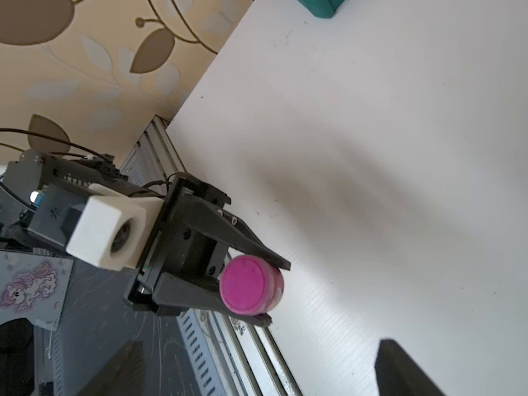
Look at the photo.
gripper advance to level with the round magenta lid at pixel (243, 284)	8.0cm.
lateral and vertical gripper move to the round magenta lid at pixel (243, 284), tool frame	Left: 0.8cm, down: 4.6cm.
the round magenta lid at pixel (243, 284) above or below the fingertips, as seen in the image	Above.
